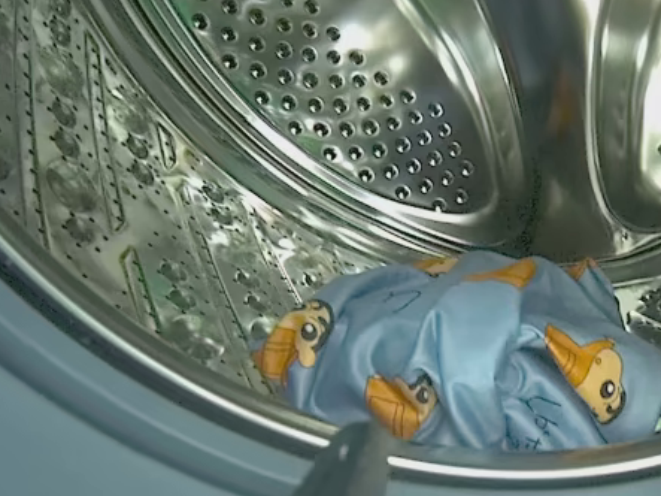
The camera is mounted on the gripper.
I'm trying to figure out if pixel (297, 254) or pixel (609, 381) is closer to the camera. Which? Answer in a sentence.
For pixel (297, 254) versus pixel (609, 381), closer to the camera is pixel (609, 381).
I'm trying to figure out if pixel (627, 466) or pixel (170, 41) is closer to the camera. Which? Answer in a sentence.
For pixel (627, 466) versus pixel (170, 41), closer to the camera is pixel (627, 466).
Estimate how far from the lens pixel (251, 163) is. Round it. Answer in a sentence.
In this image, the depth of pixel (251, 163) is roughly 53 centimetres.
